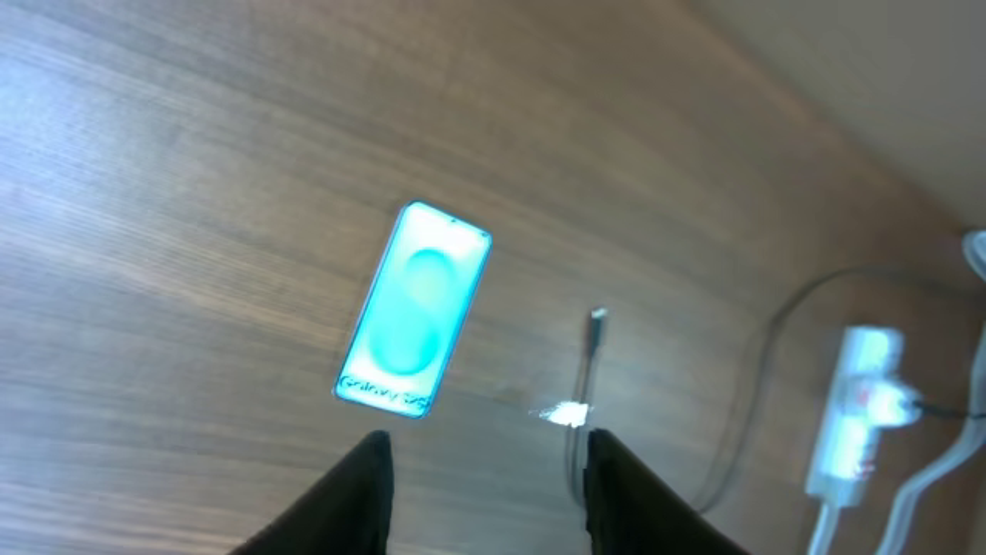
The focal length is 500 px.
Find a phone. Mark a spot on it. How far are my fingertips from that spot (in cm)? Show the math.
Where the fingertips would meet: at (489, 455), depth ≈ 9.5 cm
Phone: at (429, 270), depth ≈ 35.9 cm
Forward = object depth - fingertip depth = 35.9 - 9.5 = 26.4 cm
Right of the fingertips ≈ -4.6 cm
Down from the fingertips ≈ -4.0 cm
Distance = √(forward² + right² + down²) = √(26.4² + (-4.6)² + (-4.0)²) = 27.1 cm
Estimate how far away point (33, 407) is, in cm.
27.8
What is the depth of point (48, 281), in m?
0.278
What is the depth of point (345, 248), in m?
0.342
